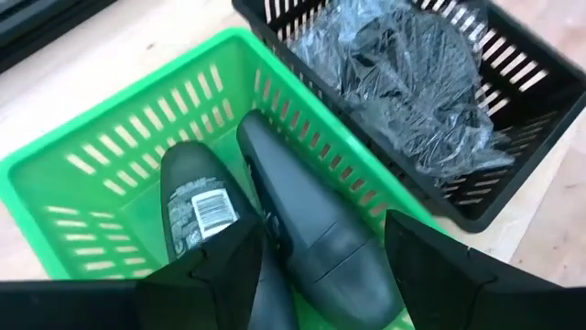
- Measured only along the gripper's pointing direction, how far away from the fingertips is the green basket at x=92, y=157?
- 0.017 metres.
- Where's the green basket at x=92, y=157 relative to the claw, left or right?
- Left.
